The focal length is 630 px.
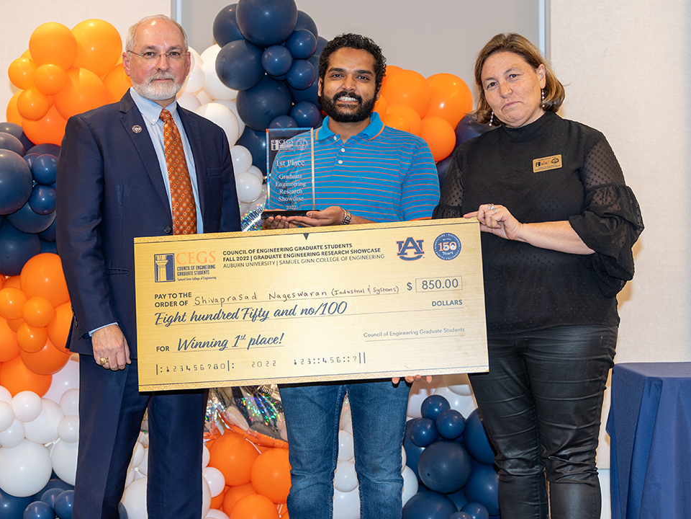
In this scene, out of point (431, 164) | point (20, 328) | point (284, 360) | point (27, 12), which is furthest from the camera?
point (27, 12)

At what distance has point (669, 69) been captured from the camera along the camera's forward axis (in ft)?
12.0

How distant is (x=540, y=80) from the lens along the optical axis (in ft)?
6.63

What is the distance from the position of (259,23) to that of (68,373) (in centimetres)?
179

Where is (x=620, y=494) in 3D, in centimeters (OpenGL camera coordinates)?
(86, -74, -199)

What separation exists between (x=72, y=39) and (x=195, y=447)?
1.91 meters

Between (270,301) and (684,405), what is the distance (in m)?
1.19

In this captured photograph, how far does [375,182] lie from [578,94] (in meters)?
2.11

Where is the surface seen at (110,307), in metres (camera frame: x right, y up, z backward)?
(-0.70, -0.14, -1.87)

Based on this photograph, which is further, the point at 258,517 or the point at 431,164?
the point at 258,517

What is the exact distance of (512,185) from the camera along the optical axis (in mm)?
1948

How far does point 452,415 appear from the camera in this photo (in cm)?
290

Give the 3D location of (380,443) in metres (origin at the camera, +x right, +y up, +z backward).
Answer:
(0.11, -0.59, -2.05)

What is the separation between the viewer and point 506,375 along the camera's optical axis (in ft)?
6.37

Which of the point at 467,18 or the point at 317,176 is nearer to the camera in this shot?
the point at 317,176

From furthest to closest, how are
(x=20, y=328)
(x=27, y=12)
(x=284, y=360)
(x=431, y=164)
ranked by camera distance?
(x=27, y=12) → (x=20, y=328) → (x=431, y=164) → (x=284, y=360)

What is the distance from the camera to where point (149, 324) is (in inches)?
72.7

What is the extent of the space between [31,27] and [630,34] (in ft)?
11.3

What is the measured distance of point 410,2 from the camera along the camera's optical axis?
3776 mm

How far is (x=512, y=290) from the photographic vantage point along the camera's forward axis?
1.91 m

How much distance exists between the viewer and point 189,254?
185 centimetres

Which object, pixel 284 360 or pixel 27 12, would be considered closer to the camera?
pixel 284 360

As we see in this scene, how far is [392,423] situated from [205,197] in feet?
3.14
